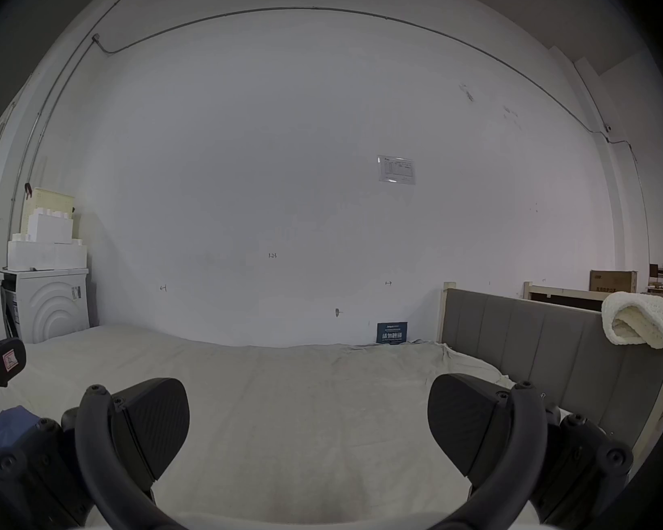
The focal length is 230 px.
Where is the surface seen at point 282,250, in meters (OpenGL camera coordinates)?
(-0.245, 0.075, -1.145)

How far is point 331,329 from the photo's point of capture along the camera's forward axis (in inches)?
46.25

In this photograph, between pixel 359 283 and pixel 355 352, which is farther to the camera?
pixel 359 283

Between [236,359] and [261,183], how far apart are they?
881mm

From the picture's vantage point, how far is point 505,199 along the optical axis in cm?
131.8

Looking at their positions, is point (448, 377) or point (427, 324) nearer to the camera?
point (448, 377)

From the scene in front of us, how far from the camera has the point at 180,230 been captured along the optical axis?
3.529 feet

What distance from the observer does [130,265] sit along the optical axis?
1.03m

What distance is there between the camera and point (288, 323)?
1146mm

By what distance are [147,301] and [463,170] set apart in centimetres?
212.2

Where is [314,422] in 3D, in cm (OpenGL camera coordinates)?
(-3.7, -41.1, -51.1)

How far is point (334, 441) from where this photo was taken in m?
0.44

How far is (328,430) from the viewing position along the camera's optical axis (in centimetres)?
48.0

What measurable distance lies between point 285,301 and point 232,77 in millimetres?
1489

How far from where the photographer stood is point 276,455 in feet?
1.23

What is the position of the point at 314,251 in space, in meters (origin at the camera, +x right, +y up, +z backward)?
(-0.086, 0.067, -1.166)

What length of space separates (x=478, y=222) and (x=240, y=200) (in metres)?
1.43

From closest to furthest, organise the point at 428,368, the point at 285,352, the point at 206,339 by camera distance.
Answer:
the point at 428,368
the point at 285,352
the point at 206,339

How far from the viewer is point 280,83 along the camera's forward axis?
1.13 metres

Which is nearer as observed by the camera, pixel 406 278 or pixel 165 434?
pixel 165 434

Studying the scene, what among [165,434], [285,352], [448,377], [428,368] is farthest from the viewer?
[285,352]

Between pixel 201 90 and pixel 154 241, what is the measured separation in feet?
3.43

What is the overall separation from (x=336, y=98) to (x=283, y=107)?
0.33 meters
